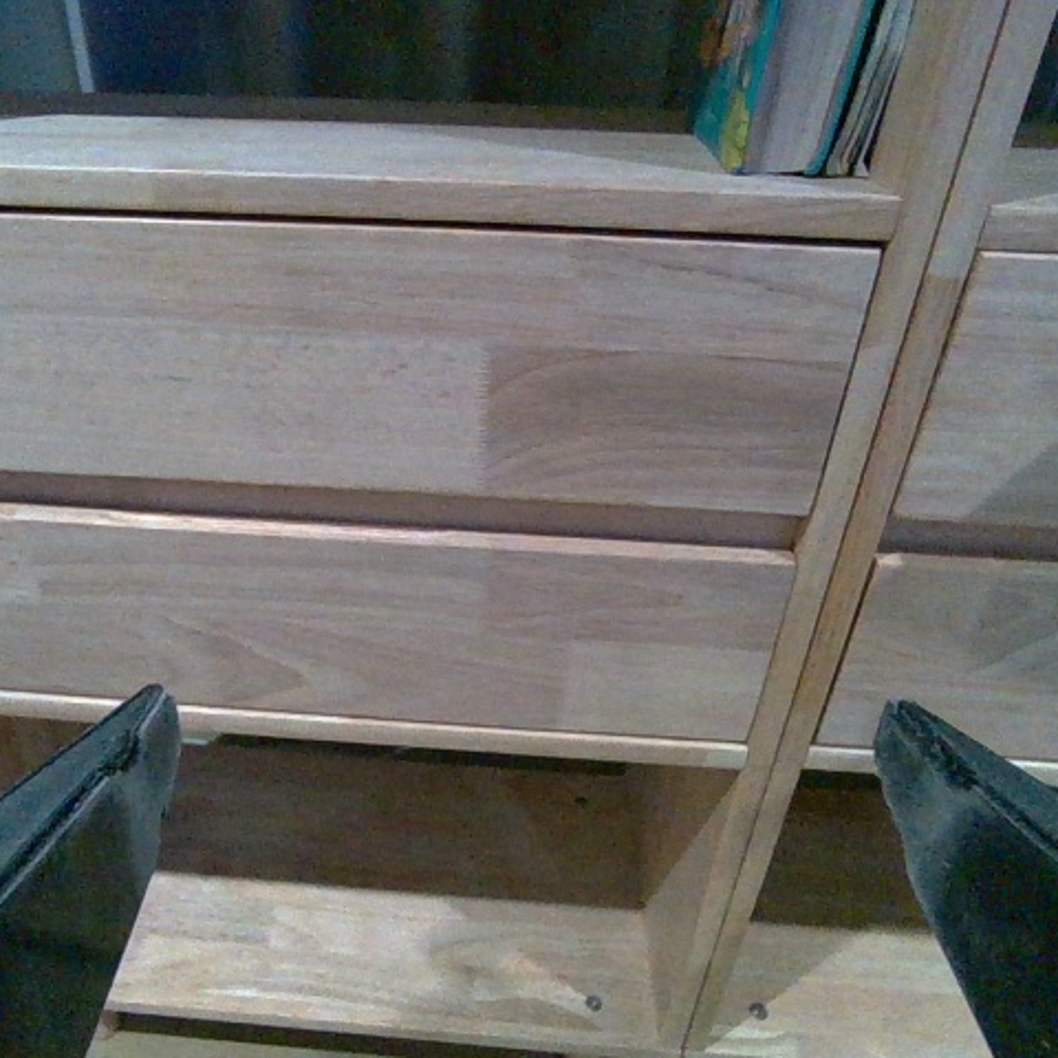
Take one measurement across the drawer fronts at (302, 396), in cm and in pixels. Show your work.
Actual span ≈ 12.9 cm
Opposite edges: (298, 492), (310, 227)
Span in pixels = √((310 - 298)² + (492 - 227)²) = 265 px
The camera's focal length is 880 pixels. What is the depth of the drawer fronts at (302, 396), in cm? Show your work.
Depth = focal length × actual span / span in pixels = 880 × 12.9 / 265 = 42.8 cm
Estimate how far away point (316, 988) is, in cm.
74.2
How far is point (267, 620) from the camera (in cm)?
49.0
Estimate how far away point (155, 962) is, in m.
0.754
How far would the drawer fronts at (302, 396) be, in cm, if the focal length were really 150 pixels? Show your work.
Depth = focal length × actual span / span in pixels = 150 × 12.9 / 265 = 7.3 cm
